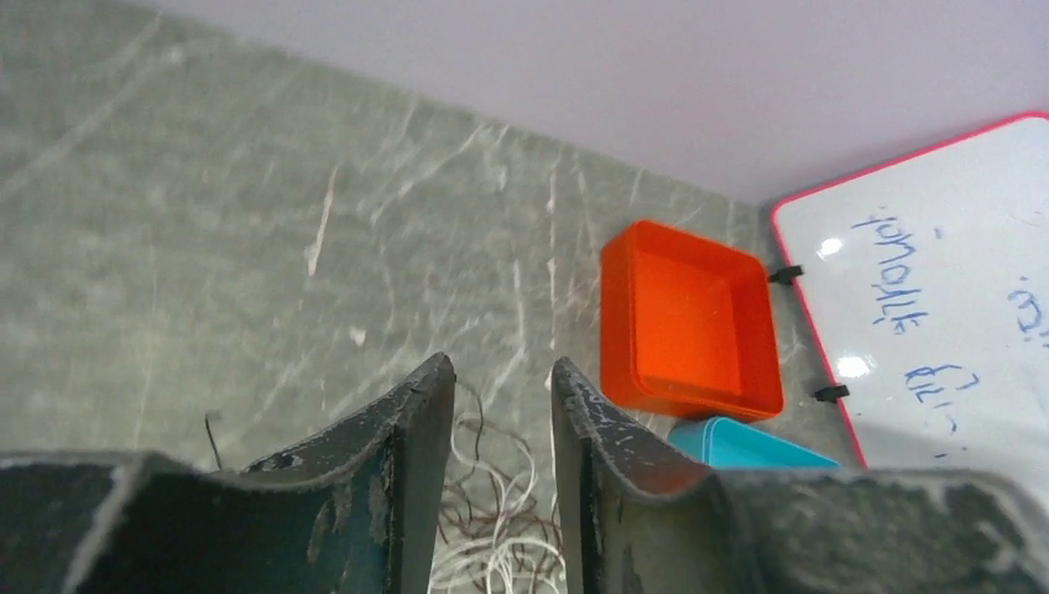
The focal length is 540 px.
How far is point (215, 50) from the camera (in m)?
0.48
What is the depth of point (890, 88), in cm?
55.1
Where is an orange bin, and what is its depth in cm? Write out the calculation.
Location: (689, 361)
Opposite edges: (691, 234), (691, 416)
Size in the image = 416 - 234 = 182 px
Physical size ≈ 19.5 cm
Distance from the camera = focal length × physical size / size in the image = 540 × 19.5 / 182 = 57.9 cm
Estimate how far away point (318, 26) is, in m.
0.49
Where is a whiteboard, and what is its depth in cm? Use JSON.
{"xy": [916, 240], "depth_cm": 61.0}
